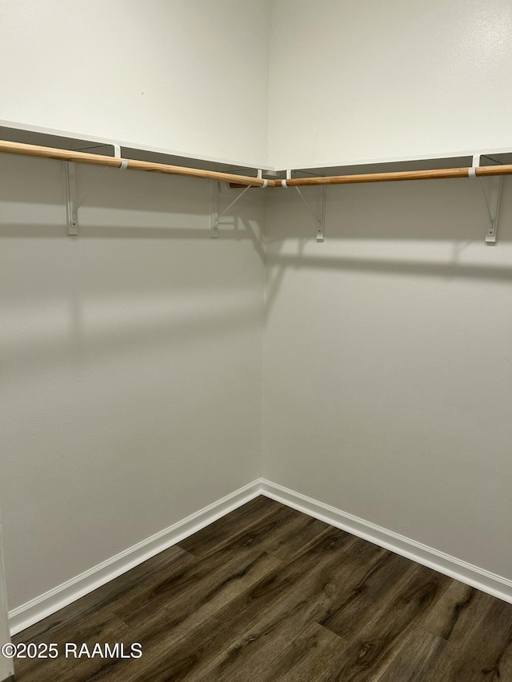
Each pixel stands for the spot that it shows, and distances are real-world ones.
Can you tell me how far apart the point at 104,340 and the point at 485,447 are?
162cm

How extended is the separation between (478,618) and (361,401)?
1.00 metres

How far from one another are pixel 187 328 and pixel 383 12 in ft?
5.22

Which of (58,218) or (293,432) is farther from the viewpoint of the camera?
(293,432)

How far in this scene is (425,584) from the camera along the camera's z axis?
2320 mm

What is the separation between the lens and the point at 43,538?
2080 millimetres

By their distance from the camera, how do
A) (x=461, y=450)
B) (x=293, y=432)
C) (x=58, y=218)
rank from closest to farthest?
(x=58, y=218) < (x=461, y=450) < (x=293, y=432)

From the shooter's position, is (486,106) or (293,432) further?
(293,432)

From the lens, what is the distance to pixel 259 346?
2.97 metres

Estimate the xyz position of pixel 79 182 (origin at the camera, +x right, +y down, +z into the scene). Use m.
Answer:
(-0.65, -0.58, 2.01)

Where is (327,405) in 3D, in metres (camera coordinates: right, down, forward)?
(0.36, 0.33, 2.76)

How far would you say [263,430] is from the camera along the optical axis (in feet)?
10.1

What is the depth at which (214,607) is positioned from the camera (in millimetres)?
2158

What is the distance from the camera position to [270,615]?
212 cm

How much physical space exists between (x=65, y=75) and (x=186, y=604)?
2033 mm

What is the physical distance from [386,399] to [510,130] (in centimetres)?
122

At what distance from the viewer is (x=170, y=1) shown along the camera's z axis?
7.30 feet

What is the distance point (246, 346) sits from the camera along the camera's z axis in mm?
2885

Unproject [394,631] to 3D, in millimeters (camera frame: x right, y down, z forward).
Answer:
(518, 1089, 2049)

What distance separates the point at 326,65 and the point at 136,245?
1.23 metres

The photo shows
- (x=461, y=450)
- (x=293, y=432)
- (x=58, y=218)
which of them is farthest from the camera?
(x=293, y=432)

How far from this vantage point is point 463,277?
7.30 feet
